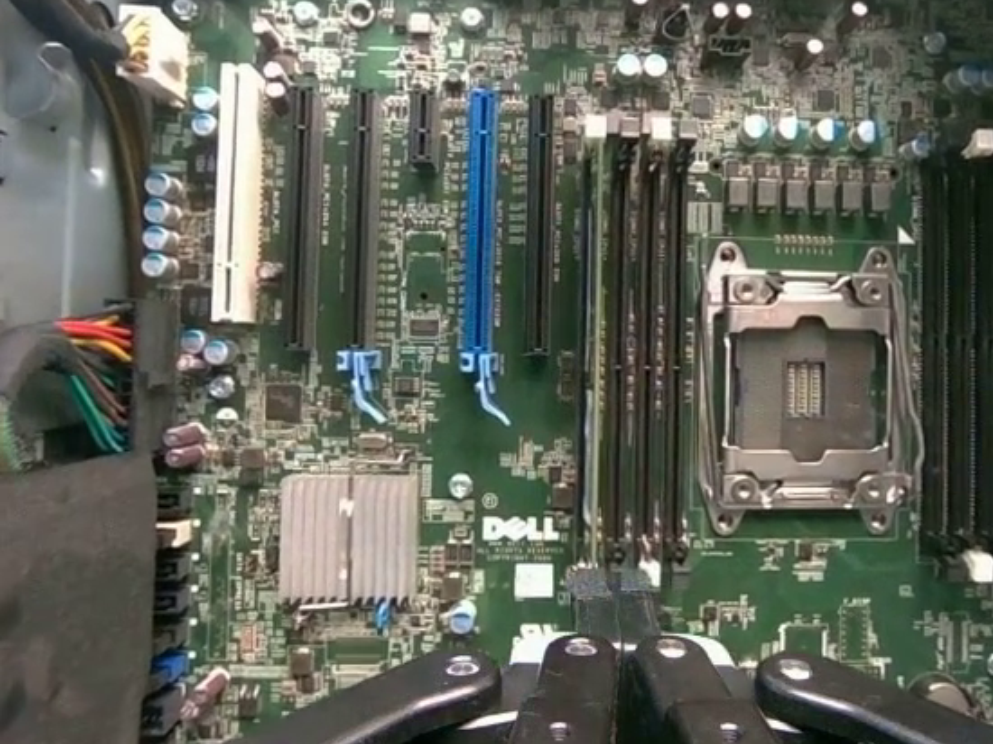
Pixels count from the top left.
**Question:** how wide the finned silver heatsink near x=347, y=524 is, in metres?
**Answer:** 0.045 m

